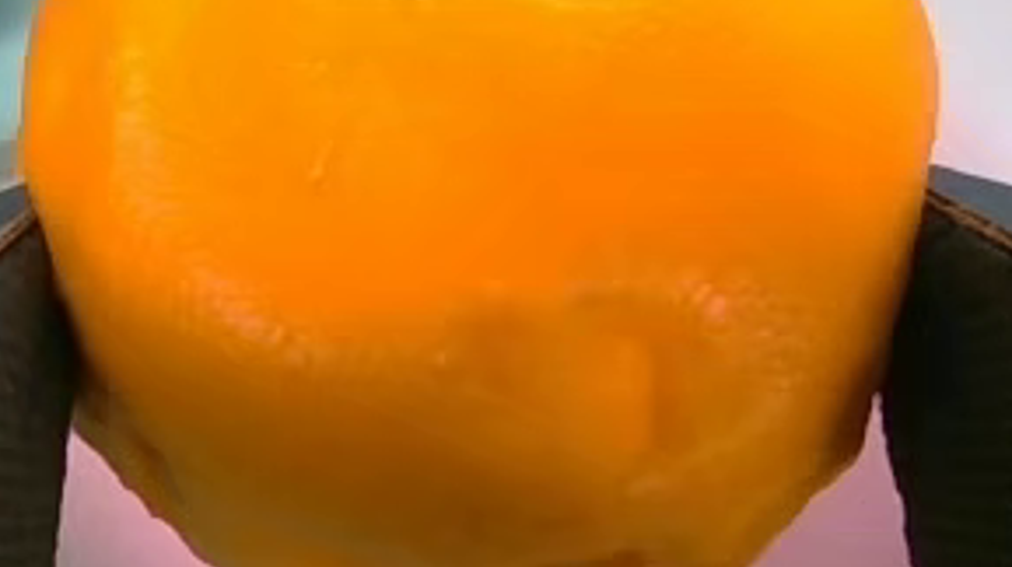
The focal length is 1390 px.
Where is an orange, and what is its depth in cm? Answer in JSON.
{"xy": [477, 162], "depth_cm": 7.6}
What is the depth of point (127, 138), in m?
0.080
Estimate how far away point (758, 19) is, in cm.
7.9
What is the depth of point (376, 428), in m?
0.075
